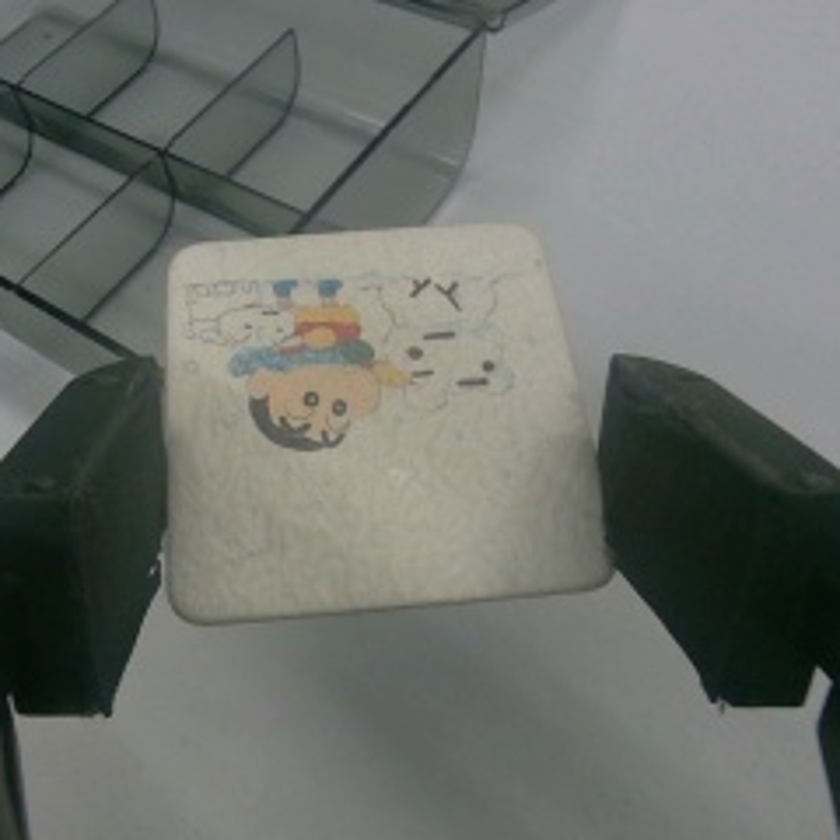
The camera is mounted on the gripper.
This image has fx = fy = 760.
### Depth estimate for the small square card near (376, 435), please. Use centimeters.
9.5 cm

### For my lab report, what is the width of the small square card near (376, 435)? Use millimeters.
52 mm

